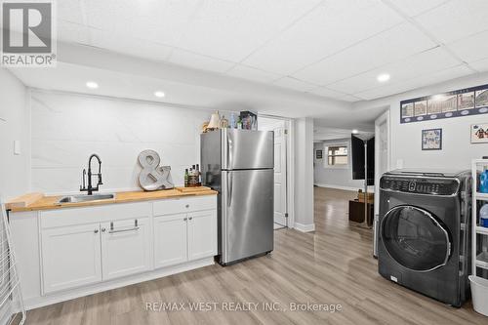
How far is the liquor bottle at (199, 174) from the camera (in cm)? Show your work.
Edge pixels: (197, 163), (200, 186)
Physical size ~ 30.8 cm
Apparent size = sqrt((200 - 197)**2 + (186 - 163)**2) = 23 px
Focal length ~ 230 px
Distance from the camera = focal length * physical size / apparent size = 230 * 30.8 / 23 = 308.0 cm
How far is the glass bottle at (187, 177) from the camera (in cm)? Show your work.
Edge pixels: (186, 168), (186, 186)
Physical size ~ 25.5 cm
Apparent size = 186 - 168 = 18 px
Distance from the camera = focal length * physical size / apparent size = 230 * 25.5 / 18 = 325.8 cm
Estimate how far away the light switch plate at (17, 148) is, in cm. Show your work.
Edge pixels: (17, 140), (17, 155)
Physical size ~ 13.7 cm
Apparent size = 155 - 140 = 15 px
Distance from the camera = focal length * physical size / apparent size = 230 * 13.7 / 15 = 210.1 cm
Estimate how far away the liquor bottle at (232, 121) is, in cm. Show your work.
Edge pixels: (232, 112), (232, 128)
Physical size ~ 22.1 cm
Apparent size = 128 - 112 = 16 px
Distance from the camera = focal length * physical size / apparent size = 230 * 22.1 / 16 = 317.7 cm
